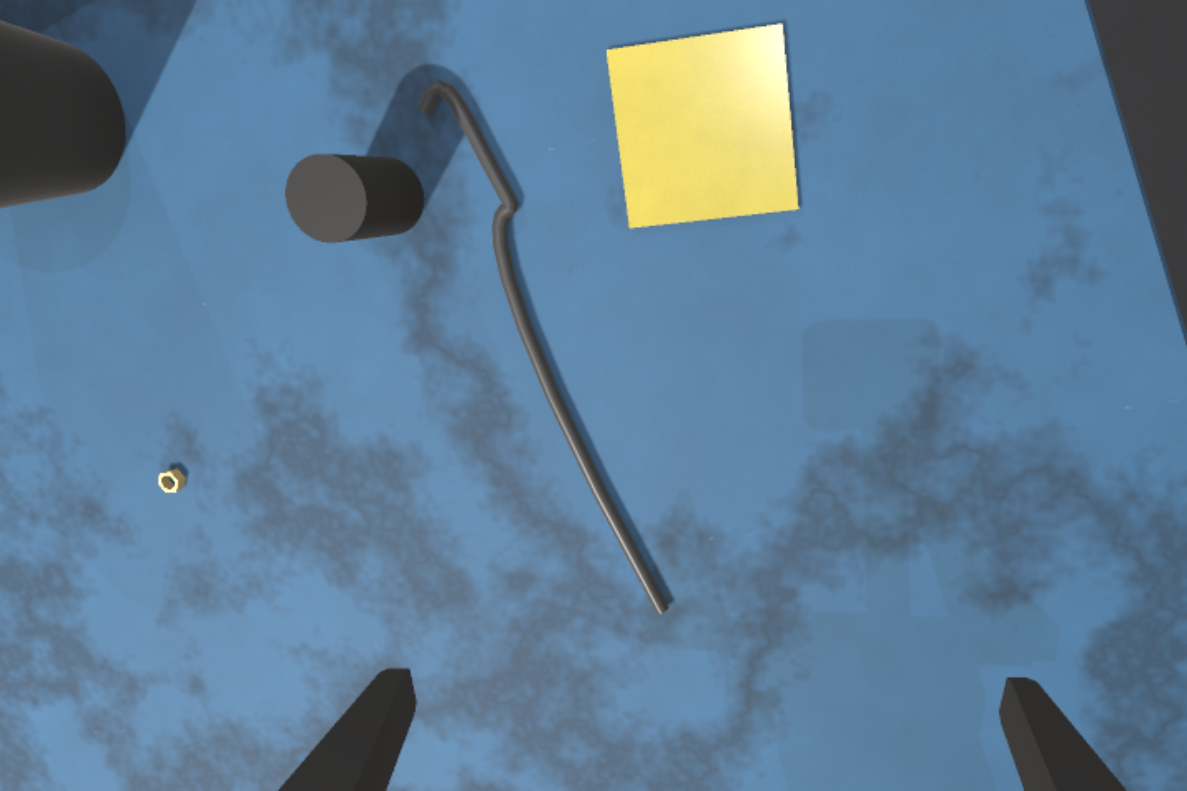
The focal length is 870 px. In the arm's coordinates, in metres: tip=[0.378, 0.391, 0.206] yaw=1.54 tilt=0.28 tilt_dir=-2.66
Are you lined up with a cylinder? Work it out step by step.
Cylinder: at (353, 196)
Going straight down, the gripper lands at: (789, 358)
Offset right in the picture ≈ -0.158 m
Offset up in the picture ≈ 0.062 m
Picture right, in the arm's axes = (cos(yaw), sin(yaw)) = (cos(1.54), sin(1.54)) = (0.031, 1.000)
Picture up, in the arm's axes = (-sin(yaw), cos(yaw)) = (-1.000, 0.031)
Move = offset right × picture right + offset up × picture up = -0.158 × (0.031, 1.000) + 0.062 × (-1.000, 0.031) = (-0.067, -0.156) m
Goal = tip + move = (0.378, 0.391) + (-0.067, -0.156) = (0.311, 0.235) m
Distance to move = √((-0.067)² + (-0.156)²) = 0.170 m
Lined up (within 0.02 m)? 0.170 ≥ 0.02, so no
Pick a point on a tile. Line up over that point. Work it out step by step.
Tile: at (704, 127)
Going straight down, the gripper lands at: (789, 358)
Offset right in the picture ≈ -0.036 m
Offset up in the picture ≈ 0.089 m
Picture right, in the arm's axes = (cos(yaw), sin(yaw)) = (cos(1.54), sin(1.54)) = (0.031, 1.000)
Picture up, in the arm's axes = (-sin(yaw), cos(yaw)) = (-1.000, 0.031)
Move = offset right × picture right + offset up × picture up = -0.036 × (0.031, 1.000) + 0.089 × (-1.000, 0.031) = (-0.090, -0.033) m
Goal = tip + move = (0.378, 0.391) + (-0.090, -0.033) = (0.288, 0.358) m
Distance to move = √((-0.090)² + (-0.033)²) = 0.096 m
Lined up before the move (within 0.02 m)? 0.096 ≥ 0.02, so no
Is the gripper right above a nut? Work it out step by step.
Nut: at (168, 483)
Going straight down, the gripper lands at: (789, 358)
Offset right in the picture ≈ -0.290 m
Offset up in the picture ≈ -0.073 m
Picture right, in the arm's axes = (cos(yaw), sin(yaw)) = (cos(1.54), sin(1.54)) = (0.031, 1.000)
Picture up, in the arm's axes = (-sin(yaw), cos(yaw)) = (-1.000, 0.031)
Move = offset right × picture right + offset up × picture up = -0.290 × (0.031, 1.000) + (-0.073) × (-1.000, 0.031) = (0.064, -0.292) m
Goal = tip + move = (0.378, 0.391) + (0.064, -0.292) = (0.442, 0.099) m
Distance to move = √(0.064² + (-0.292)²) = 0.299 m
Lined up (within 0.02 m)? 0.299 ≥ 0.02, so no
